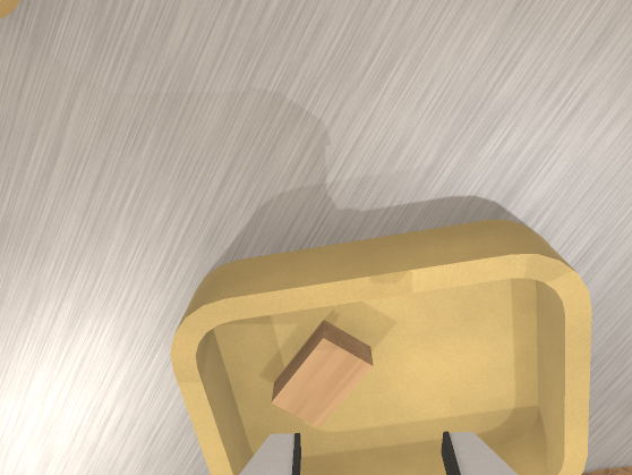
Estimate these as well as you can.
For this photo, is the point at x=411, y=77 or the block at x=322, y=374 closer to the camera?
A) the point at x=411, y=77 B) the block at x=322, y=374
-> A
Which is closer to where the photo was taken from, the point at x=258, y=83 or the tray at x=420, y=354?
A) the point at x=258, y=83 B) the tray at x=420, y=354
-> A
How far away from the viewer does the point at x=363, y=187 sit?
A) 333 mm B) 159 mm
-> B
